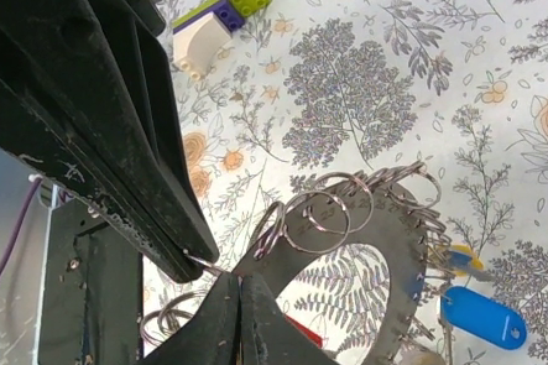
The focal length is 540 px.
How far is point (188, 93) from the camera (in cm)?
52.3
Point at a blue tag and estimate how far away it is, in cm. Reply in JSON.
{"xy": [473, 312], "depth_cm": 26.7}
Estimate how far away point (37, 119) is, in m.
0.130
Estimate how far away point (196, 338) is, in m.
0.095
